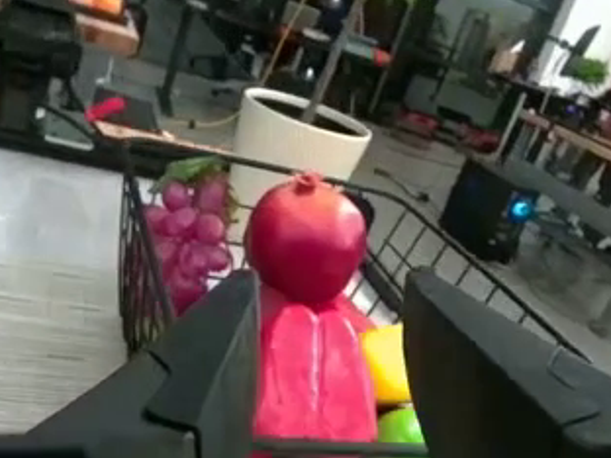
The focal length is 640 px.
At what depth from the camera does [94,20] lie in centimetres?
157.5

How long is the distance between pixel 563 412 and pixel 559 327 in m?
3.218

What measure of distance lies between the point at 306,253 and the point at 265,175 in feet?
0.670

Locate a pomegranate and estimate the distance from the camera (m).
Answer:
[308, 235], 0.391 m

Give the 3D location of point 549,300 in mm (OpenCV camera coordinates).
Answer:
(1248, 364, 3351)

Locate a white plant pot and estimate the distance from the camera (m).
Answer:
(298,132), 0.559 m

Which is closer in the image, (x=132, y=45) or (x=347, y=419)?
(x=347, y=419)

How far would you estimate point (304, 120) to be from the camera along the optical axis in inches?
24.27

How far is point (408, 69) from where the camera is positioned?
16.434 feet

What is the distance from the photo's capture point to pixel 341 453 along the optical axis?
0.263 meters

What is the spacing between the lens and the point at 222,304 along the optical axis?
91mm

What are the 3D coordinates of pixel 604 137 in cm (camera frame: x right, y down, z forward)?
(158.9, -48.8, 344.0)

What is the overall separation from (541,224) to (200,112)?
2.178 m

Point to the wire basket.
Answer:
(132,271)

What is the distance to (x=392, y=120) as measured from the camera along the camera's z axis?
512.8cm

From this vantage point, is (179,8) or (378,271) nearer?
(378,271)

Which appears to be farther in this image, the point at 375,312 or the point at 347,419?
the point at 375,312

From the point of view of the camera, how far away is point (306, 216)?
394 mm

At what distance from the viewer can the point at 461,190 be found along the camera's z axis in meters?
3.725

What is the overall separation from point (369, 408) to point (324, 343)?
3.6 cm
